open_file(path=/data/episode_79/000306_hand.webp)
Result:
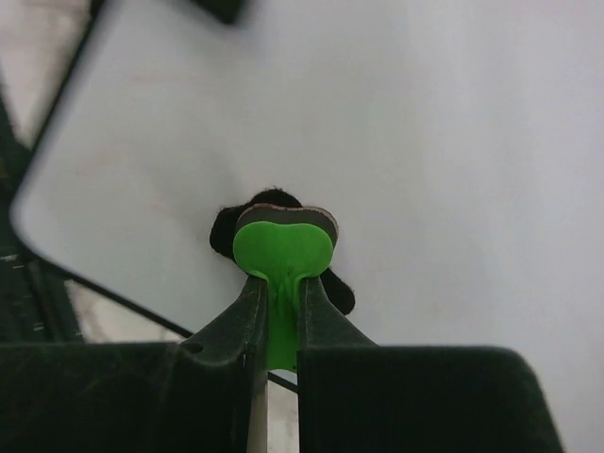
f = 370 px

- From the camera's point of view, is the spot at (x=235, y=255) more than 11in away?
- no
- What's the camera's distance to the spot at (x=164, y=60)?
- About 4.1in.
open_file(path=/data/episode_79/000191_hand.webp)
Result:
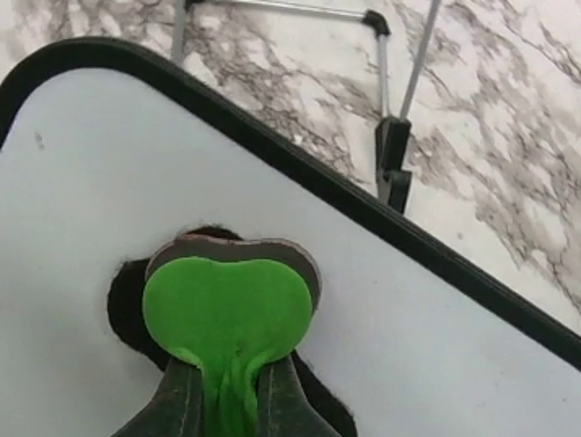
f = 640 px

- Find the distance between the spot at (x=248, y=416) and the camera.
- Maybe 4.8in.
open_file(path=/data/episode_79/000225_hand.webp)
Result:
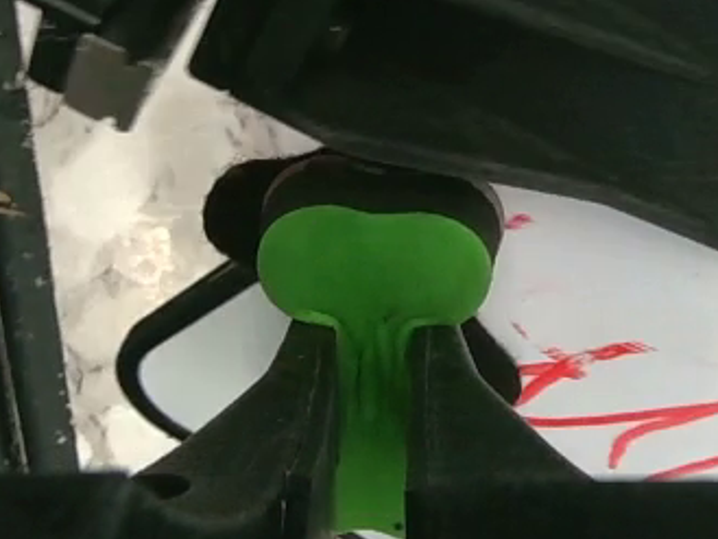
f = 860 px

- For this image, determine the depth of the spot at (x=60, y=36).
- Approximately 2.9in.
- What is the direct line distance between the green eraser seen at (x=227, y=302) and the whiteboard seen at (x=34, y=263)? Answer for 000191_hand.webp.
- Estimated: 2.0in.
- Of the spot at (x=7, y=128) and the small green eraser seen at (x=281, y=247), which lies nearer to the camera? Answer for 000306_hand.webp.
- The small green eraser seen at (x=281, y=247), by the look of it.
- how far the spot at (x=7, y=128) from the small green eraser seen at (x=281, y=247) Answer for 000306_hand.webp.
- Roughly 10.3in in a straight line.
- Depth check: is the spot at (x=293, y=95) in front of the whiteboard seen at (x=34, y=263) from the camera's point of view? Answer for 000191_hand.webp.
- no
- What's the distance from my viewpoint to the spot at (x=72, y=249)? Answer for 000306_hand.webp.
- About 5.5in.
